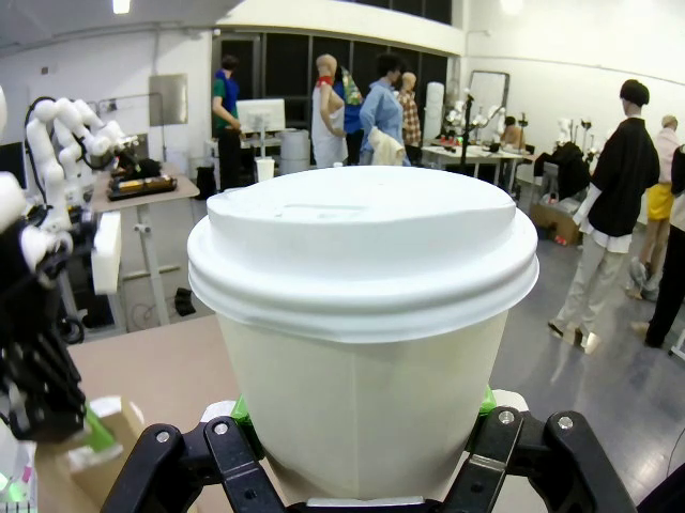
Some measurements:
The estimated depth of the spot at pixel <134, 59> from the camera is 4663 mm.
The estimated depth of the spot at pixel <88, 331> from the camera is 2185 mm.
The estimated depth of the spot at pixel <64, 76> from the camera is 4178 mm.
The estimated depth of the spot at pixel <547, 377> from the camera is 2061 mm.
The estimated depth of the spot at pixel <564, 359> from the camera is 2207 mm.
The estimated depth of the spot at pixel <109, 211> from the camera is 1633 mm.
